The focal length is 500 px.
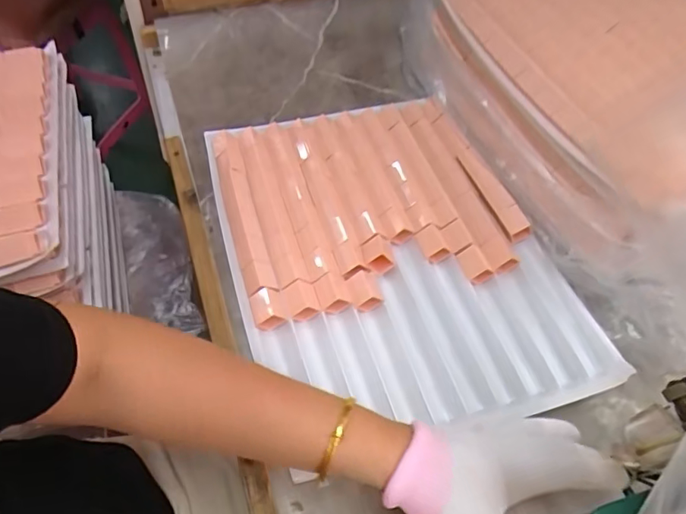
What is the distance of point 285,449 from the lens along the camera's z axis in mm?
326

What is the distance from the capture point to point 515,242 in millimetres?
532

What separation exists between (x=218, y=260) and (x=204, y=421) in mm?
219

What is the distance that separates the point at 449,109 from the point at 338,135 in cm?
13.5

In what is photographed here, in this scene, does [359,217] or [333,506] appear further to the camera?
[359,217]

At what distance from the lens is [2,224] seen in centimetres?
40.2

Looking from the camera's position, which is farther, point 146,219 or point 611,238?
point 146,219

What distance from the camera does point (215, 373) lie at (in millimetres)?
327

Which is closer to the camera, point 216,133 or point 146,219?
point 216,133

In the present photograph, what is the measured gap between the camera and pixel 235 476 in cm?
47.8

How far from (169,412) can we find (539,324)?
346mm

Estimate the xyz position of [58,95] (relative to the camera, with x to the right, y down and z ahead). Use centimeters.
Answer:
(-31.6, -18.0, 53.9)

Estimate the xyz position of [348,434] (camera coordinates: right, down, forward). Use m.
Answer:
(0.003, 0.112, 0.320)

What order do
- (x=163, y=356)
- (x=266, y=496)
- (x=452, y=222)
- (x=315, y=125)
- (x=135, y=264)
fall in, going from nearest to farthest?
(x=163, y=356) → (x=266, y=496) → (x=452, y=222) → (x=315, y=125) → (x=135, y=264)

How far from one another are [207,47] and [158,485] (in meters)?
0.553

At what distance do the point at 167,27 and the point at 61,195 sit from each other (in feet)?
1.159

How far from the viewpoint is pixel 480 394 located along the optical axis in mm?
458

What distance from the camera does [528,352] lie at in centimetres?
47.7

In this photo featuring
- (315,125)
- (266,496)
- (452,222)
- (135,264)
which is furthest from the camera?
(135,264)

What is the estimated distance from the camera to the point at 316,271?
477mm

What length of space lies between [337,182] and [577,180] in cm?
23.5

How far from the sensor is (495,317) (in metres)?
0.494

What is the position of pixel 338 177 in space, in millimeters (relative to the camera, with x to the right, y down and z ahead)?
(-5, -88, 557)
